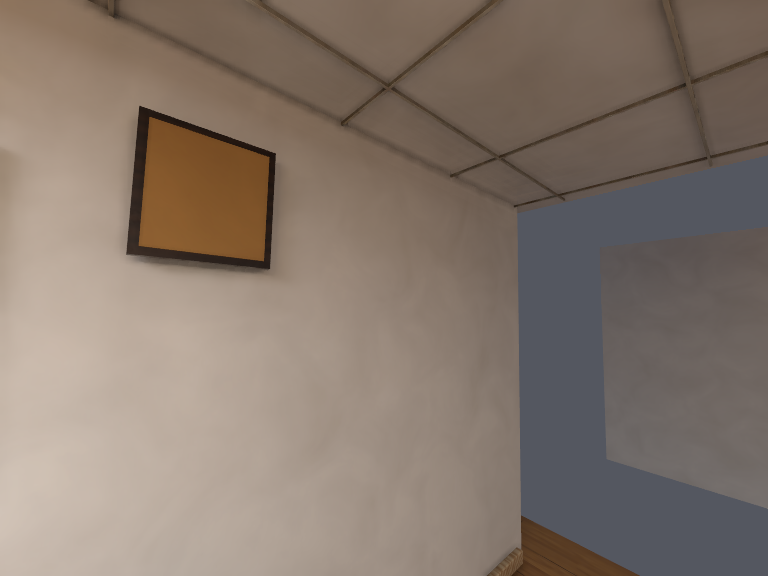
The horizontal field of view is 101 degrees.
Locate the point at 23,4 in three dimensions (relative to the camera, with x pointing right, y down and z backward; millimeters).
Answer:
(-926, -728, -813)

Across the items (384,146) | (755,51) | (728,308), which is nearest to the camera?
(755,51)

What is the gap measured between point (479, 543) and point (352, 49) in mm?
2660

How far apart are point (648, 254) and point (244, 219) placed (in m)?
4.474

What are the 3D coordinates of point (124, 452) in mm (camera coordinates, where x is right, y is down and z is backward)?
(-739, 468, -901)

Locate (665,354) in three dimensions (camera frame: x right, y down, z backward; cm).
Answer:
(316.7, 74.8, -356.0)

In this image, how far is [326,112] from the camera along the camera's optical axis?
1375 mm

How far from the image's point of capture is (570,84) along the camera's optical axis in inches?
46.37

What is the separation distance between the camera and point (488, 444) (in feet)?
6.885

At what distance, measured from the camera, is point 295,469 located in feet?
4.026

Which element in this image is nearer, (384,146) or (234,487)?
(234,487)

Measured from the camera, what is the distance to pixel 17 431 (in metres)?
0.773

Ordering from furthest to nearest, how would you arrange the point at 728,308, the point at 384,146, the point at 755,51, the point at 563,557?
the point at 728,308
the point at 563,557
the point at 384,146
the point at 755,51

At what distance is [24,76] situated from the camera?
80.8 centimetres

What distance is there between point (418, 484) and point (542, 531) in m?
1.714

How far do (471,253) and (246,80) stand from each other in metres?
1.508

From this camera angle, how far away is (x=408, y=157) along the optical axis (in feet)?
5.653

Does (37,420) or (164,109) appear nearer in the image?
(37,420)

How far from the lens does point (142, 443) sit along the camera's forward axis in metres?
0.928

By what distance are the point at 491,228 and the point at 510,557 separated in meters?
2.270

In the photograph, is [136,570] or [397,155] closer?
[136,570]

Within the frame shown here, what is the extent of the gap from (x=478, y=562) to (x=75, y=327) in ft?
7.911

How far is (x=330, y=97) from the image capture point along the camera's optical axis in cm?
127.8
